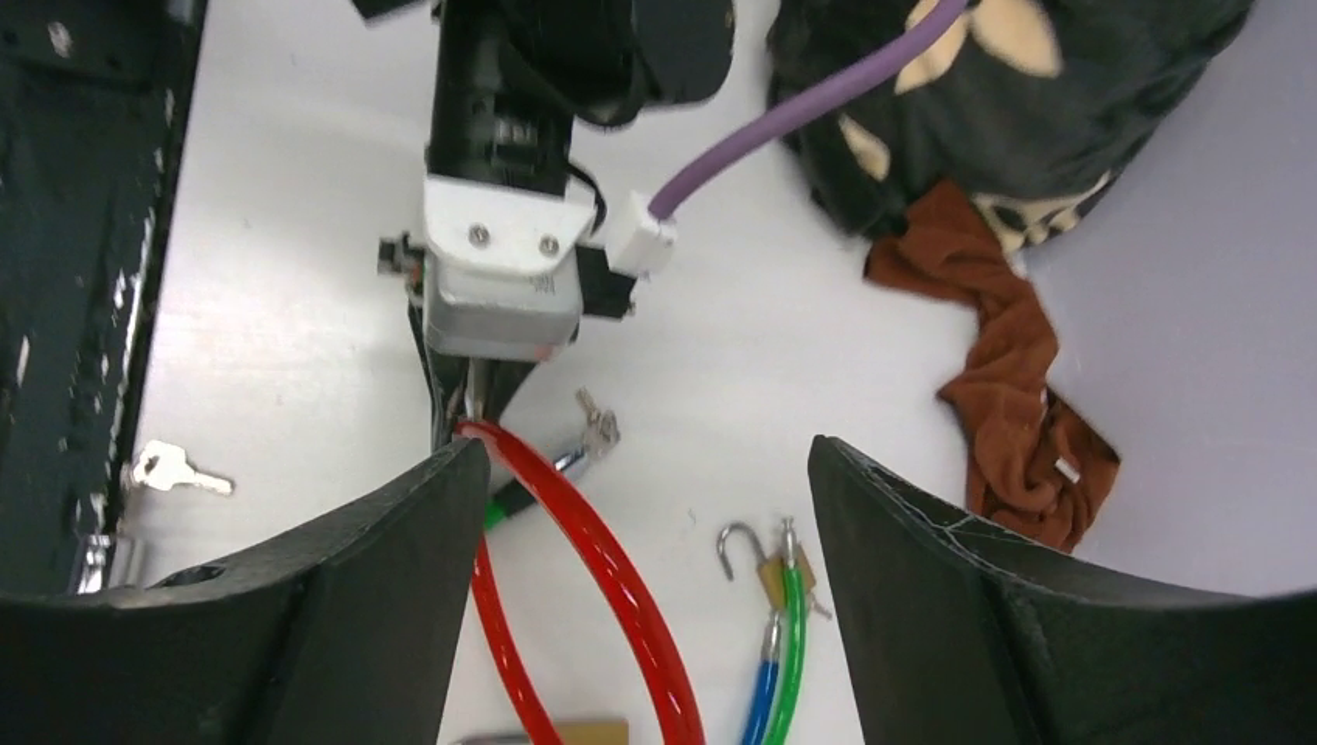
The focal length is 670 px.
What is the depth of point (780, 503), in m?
0.479
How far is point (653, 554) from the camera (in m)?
0.427
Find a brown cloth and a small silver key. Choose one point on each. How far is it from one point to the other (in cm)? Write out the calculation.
Brown cloth: pixel (1044, 464), depth ≈ 58.6 cm
Small silver key: pixel (162, 469), depth ≈ 32.1 cm
Gap in the image plane ≈ 58.0 cm
Depth gap = 58.6 - 32.1 = 26.5 cm
Total distance = sqrt(gap in the image plane^2 + depth gap^2) = sqrt(58.0^2 + 26.5^2) = 63.8 cm
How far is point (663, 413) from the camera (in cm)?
45.2
